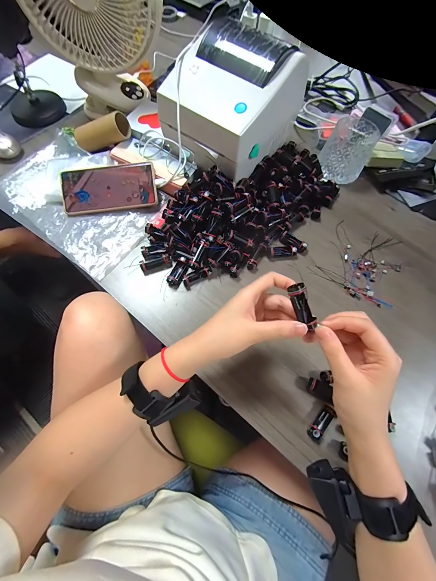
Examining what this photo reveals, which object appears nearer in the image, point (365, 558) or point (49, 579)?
point (49, 579)

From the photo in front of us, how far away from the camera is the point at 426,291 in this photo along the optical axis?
0.409m

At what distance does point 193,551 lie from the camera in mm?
295

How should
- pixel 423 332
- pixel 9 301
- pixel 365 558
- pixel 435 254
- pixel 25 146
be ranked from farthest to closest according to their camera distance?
pixel 9 301 → pixel 25 146 → pixel 435 254 → pixel 423 332 → pixel 365 558

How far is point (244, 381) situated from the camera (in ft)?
1.125

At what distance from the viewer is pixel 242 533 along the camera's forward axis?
1.261 ft

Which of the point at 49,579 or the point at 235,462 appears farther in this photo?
the point at 235,462

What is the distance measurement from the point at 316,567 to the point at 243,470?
0.513ft

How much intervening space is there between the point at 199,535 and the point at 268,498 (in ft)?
0.437

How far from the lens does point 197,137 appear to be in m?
0.404

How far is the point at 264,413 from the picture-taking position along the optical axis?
333 mm

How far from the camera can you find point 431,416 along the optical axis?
0.336m

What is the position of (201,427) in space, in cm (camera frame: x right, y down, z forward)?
(-3.8, 31.8, 58.2)

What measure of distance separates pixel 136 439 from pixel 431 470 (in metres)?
0.386

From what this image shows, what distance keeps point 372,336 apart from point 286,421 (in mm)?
173

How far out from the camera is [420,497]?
0.307 meters

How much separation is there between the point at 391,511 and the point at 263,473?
0.858 ft

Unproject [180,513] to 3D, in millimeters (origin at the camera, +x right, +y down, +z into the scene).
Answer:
(-53, 318, 356)

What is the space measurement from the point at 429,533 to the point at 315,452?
15.0 cm

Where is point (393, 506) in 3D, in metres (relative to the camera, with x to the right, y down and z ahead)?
(0.163, 0.200, 0.231)

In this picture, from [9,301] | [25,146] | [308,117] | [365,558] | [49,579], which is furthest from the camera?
[9,301]

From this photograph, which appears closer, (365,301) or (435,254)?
(365,301)

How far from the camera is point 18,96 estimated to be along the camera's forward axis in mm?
515
